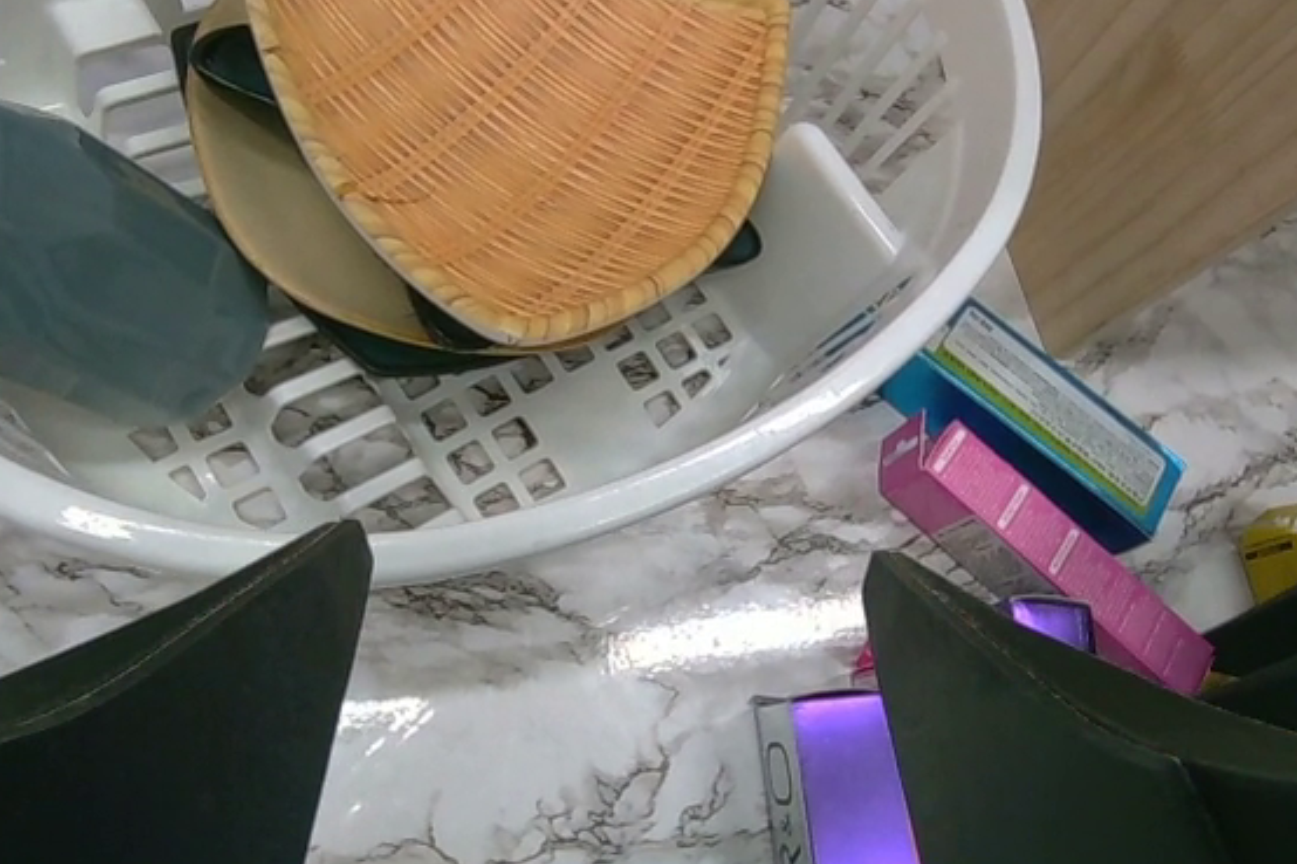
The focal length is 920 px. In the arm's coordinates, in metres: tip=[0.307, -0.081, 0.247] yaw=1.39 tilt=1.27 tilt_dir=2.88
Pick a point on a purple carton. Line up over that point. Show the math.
Purple carton: at (862, 855)
Going straight down, the gripper lands at: (480, 722)
Error right in the image: about 0.135 m
Error up in the image: about -0.049 m
Image right, in the arm's axes = (cos(yaw), sin(yaw)) = (cos(1.39), sin(1.39)) = (0.180, 0.984)
Image up, in the arm's axes = (-sin(yaw), cos(yaw)) = (-0.984, 0.180)
Move = error right * image right + error up * image up = 0.135 * (0.180, 0.984) + (-0.049) * (-0.984, 0.180) = (0.073, 0.124) m
Goal = tip + move = (0.307, -0.081) + (0.073, 0.124) = (0.380, 0.043) m
Length of the move = sqrt(0.073^2 + 0.124^2) = 0.144 m
Lined up already (within 0.02 m)? 0.144 >= 0.02, so no
